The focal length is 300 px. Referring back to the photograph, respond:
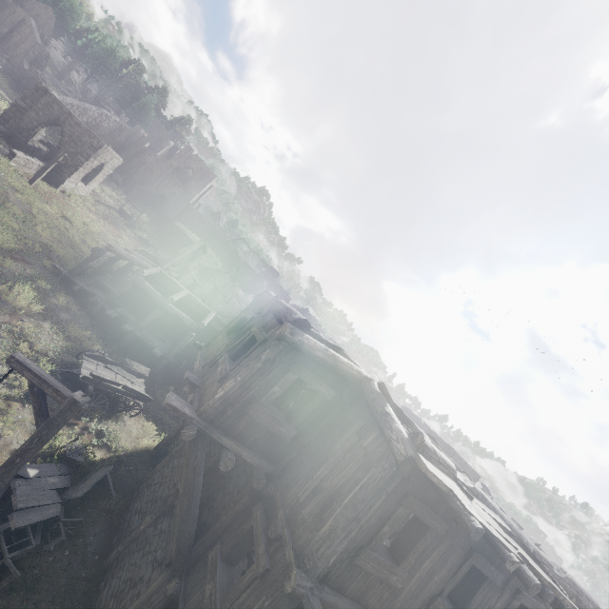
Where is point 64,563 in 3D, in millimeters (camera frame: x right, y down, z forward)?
(-6362, 6866, 8062)

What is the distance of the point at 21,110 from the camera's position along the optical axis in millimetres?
24344

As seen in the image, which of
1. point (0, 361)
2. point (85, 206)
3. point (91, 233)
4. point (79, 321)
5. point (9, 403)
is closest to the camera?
point (9, 403)

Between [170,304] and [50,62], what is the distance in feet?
251

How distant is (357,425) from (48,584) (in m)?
8.67

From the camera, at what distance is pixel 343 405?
7219mm

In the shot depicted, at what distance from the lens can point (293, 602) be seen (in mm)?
4797

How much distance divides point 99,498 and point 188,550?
218 inches

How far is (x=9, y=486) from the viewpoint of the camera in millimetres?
8258

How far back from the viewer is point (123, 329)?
18.2 meters

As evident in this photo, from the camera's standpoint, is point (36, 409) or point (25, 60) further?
point (25, 60)

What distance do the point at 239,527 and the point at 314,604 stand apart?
2484mm

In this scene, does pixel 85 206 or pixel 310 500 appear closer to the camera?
pixel 310 500

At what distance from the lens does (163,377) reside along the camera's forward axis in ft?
62.6

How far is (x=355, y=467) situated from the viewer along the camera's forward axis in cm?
570

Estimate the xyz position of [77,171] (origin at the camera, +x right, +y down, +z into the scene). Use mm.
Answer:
(-19669, -11505, 26391)

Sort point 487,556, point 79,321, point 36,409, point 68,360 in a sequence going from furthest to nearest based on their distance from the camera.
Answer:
point 79,321, point 68,360, point 487,556, point 36,409

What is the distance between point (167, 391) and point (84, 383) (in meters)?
5.70

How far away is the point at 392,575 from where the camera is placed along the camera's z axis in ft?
17.8

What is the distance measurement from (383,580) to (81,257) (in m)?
24.8

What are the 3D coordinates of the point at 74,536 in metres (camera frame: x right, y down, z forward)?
(-6.53, 6.58, 8.65)

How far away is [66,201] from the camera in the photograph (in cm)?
2620

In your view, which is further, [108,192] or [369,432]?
[108,192]
